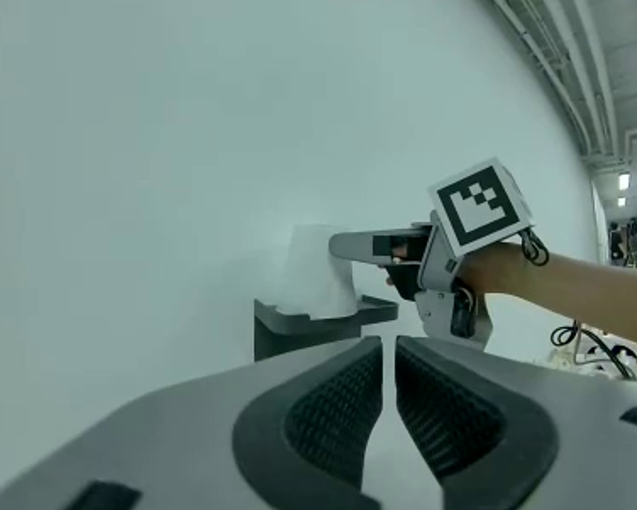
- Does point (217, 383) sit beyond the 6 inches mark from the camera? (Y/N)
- N.
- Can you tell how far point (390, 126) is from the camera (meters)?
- Depth: 0.459 meters.
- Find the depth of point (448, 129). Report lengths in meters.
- The depth is 0.554 meters.
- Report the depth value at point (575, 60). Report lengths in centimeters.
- About 82.9 centimeters from the camera.
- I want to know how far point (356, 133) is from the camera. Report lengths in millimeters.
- Somewhere near 421 millimeters.
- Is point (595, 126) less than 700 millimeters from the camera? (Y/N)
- N.
